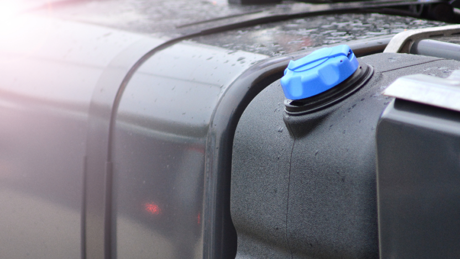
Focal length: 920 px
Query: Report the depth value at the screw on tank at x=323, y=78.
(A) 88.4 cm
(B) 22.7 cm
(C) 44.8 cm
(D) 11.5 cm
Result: (A) 88.4 cm
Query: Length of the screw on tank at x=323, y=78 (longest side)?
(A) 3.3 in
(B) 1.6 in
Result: (A) 3.3 in
